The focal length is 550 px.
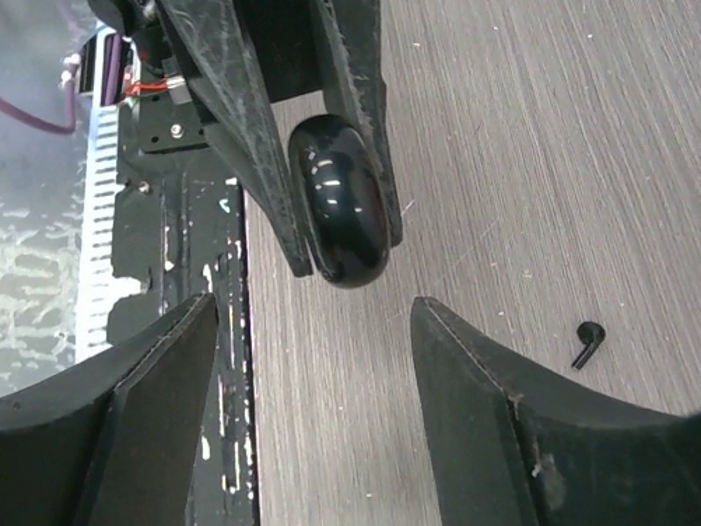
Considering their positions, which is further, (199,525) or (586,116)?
(586,116)

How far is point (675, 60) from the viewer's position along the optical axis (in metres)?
0.425

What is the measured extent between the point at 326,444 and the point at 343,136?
26.4 cm

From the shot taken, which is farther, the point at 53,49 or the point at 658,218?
the point at 53,49

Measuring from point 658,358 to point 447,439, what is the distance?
0.306 m

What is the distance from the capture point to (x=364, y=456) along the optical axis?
35.6 centimetres

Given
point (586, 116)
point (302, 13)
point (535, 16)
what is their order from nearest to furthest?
point (302, 13) < point (586, 116) < point (535, 16)

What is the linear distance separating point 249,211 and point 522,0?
0.940 feet

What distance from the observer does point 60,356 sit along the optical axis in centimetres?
39.0

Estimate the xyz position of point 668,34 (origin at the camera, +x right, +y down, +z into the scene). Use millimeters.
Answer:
(248, -179, 432)

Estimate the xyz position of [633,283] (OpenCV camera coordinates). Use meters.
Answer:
(0.188, 0.013, 0.376)

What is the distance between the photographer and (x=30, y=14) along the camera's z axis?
0.499m

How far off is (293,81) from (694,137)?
1.110 ft

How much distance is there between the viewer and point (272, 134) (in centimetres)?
15.2

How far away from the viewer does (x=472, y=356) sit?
10.1 cm

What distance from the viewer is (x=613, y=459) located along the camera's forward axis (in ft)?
0.163

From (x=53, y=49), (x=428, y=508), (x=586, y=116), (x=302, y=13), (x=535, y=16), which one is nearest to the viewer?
(x=302, y=13)

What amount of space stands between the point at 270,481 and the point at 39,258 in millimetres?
247

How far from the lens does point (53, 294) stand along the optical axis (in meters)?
0.405

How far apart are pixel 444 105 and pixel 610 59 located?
134 mm

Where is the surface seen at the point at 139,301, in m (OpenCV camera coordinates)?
(-0.156, 0.028, 0.398)

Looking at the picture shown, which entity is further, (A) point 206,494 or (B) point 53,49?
(B) point 53,49

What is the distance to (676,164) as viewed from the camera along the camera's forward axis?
39.9 centimetres
